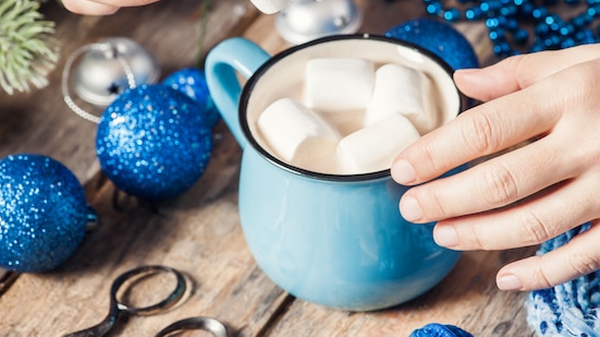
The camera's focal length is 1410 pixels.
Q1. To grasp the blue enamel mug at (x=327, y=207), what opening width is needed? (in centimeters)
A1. 8.4 cm

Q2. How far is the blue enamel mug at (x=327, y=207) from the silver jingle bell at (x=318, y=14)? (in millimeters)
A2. 156 mm

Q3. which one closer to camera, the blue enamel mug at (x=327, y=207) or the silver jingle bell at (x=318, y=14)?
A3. the blue enamel mug

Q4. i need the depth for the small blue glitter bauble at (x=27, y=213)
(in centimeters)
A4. 50.2 cm

